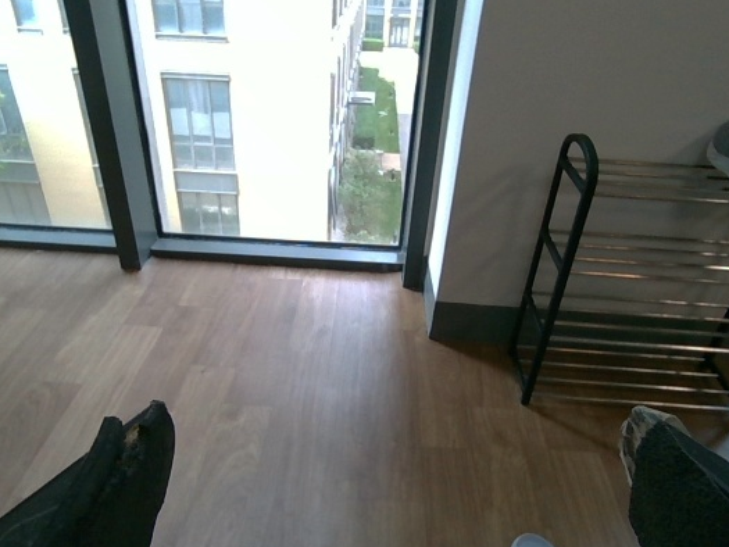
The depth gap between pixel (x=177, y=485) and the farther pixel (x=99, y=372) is 0.26 m.
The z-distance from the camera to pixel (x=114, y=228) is 1.49 m.
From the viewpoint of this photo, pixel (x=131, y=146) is 1.45 m away.
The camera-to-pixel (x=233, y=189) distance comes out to 1.59 m.
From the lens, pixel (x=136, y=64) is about 1.42 m away.
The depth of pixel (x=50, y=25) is 1.41 m.
